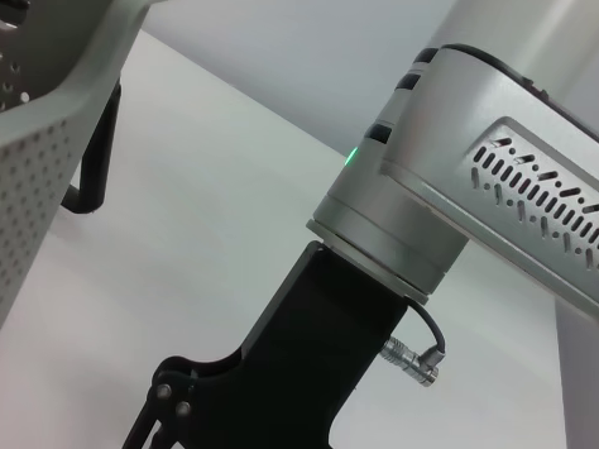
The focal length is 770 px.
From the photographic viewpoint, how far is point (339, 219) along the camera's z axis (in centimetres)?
27.2

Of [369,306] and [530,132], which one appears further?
[369,306]

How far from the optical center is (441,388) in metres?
0.541

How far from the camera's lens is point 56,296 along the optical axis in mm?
420

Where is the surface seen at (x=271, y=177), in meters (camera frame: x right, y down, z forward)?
(-0.026, -0.043, 0.708)

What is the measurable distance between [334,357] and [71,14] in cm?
19.0

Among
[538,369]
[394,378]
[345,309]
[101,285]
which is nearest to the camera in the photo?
[345,309]

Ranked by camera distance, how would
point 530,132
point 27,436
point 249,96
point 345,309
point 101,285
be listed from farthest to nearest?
point 249,96
point 101,285
point 27,436
point 345,309
point 530,132

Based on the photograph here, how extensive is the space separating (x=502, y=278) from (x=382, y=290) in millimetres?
542

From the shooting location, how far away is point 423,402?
1.685ft

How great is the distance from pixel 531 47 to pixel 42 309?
28.0 centimetres

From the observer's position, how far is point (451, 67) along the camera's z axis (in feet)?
0.786

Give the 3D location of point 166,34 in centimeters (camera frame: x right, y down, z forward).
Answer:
(-15.4, -21.9, 89.6)

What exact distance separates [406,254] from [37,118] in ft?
0.427

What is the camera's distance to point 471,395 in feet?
1.826

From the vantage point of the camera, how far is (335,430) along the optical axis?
0.441m

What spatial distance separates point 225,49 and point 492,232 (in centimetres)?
69.3

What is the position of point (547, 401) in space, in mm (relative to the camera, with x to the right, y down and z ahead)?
(196, 140, 610)

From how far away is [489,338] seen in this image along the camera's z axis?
65.3cm

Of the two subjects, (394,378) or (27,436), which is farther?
(394,378)

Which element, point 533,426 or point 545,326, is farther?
point 545,326

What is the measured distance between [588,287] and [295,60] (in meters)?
0.668

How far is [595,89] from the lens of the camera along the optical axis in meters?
0.812
